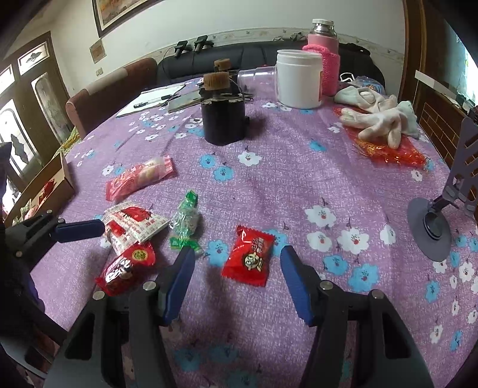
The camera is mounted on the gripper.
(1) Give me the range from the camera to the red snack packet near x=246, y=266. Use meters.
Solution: 0.119 m or so.
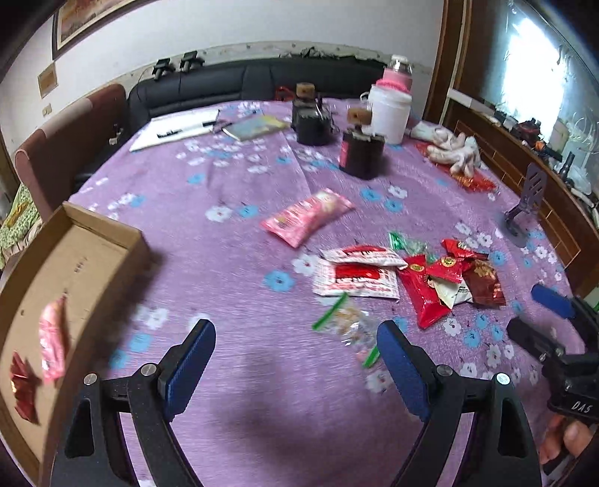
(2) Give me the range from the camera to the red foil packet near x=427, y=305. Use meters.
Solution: 0.162 m or so.
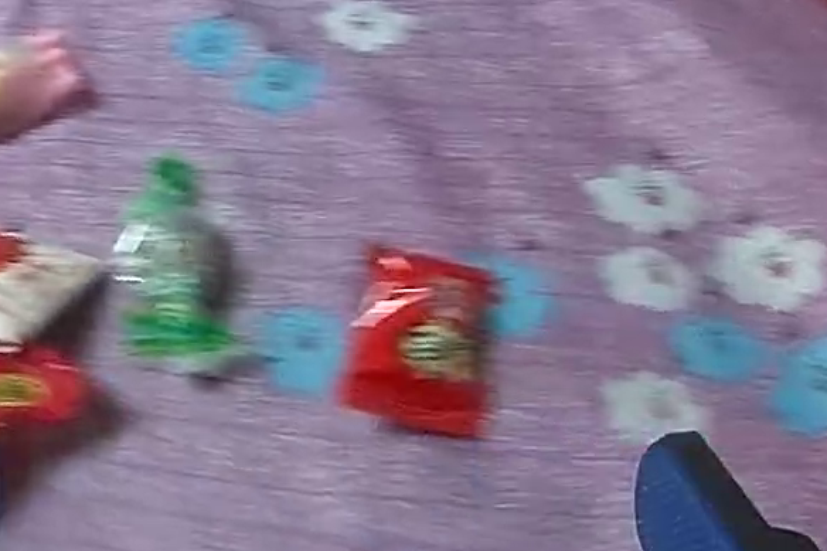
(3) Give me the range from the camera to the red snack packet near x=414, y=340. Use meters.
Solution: 0.177 m or so.
